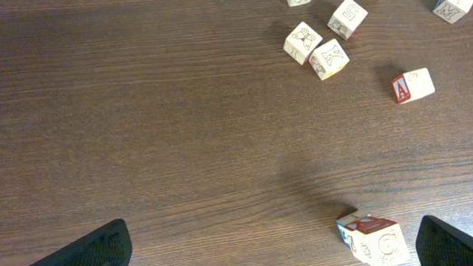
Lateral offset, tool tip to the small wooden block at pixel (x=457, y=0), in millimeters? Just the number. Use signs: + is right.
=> 220
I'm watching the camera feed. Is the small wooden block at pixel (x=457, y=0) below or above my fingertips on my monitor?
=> above
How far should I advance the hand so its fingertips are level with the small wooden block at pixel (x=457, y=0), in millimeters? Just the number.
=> 318
